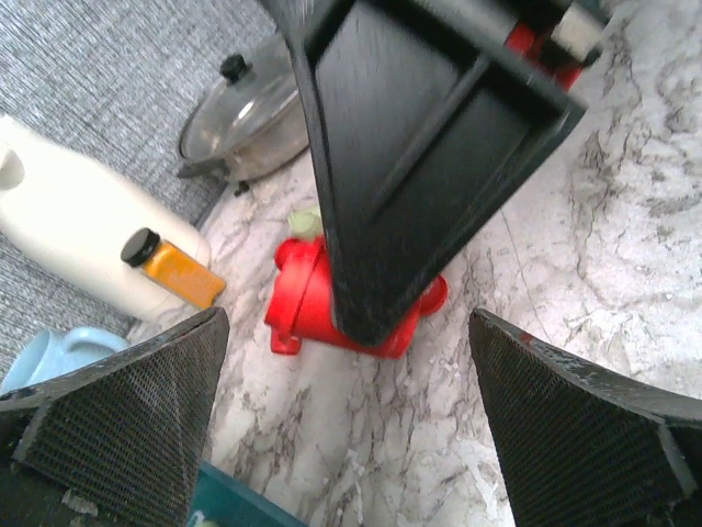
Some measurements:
Query: To make the orange spice bottle near (161, 260) bump the blue mug by a sideways shove, should the shove go leftward or rightward, as the camera sees it?
Result: leftward
Query: If the orange spice bottle near (161, 260) were pulled directly toward the blue mug, would it move to the left or right in the image?
Result: left
